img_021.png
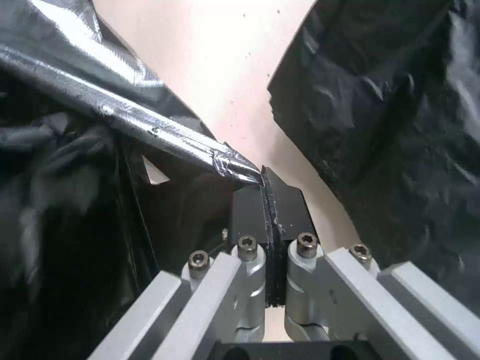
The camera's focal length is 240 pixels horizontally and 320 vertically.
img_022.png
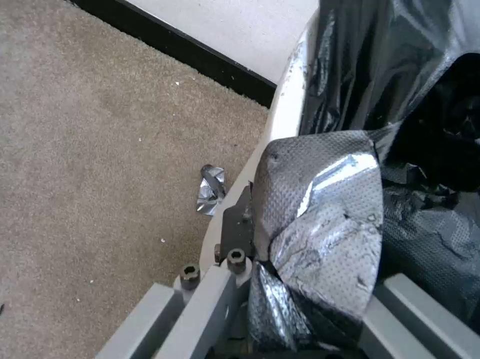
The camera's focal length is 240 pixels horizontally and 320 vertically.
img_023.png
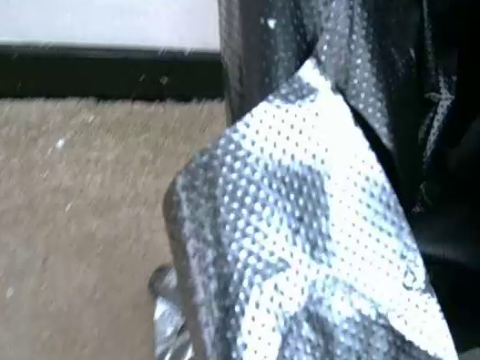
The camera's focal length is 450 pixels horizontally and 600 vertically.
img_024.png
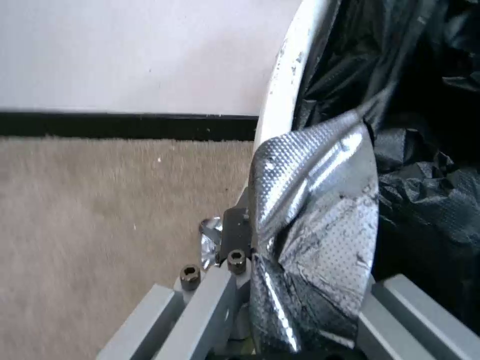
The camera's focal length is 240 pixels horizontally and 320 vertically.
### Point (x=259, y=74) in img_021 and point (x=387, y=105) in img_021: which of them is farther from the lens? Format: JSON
{"value": "point (x=259, y=74) in img_021"}

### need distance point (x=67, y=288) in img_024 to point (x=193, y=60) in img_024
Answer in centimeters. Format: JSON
{"value_cm": 36.9}

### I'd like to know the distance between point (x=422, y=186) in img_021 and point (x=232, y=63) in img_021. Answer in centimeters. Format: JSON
{"value_cm": 33.0}

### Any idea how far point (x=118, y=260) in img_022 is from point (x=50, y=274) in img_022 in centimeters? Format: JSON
{"value_cm": 8.7}

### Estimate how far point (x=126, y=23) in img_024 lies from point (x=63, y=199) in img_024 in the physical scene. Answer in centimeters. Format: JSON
{"value_cm": 27.3}

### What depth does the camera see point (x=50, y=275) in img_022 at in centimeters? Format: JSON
{"value_cm": 34.0}

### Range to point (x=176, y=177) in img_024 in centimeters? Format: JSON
{"value_cm": 51.9}

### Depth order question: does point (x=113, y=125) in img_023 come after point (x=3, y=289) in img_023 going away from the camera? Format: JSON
{"value": true}

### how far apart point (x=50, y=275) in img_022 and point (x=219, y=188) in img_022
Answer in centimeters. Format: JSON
{"value_cm": 27.4}

